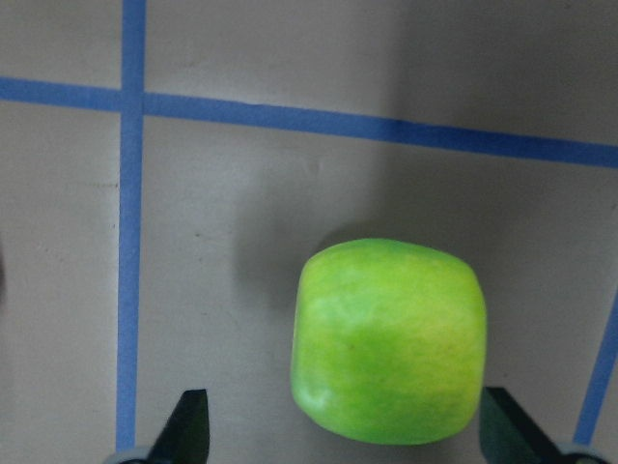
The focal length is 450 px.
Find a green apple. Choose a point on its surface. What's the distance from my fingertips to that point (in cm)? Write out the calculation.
Where the fingertips would meet: pixel (346, 394), depth: about 16.0 cm
Green apple: pixel (389, 348), depth: about 14.6 cm
Ahead = object depth - fingertip depth = 14.6 - 16.0 = -1.4 cm
Right of the fingertips: about 1.3 cm
Down from the fingertips: about -2.0 cm
Distance = sqrt(ahead^2 + right^2 + down^2) = sqrt((-1.4)^2 + 1.3^2 + (-2.0)^2) = 2.8 cm
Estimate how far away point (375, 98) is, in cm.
19.4
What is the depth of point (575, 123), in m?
0.195
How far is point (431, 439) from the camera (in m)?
0.158
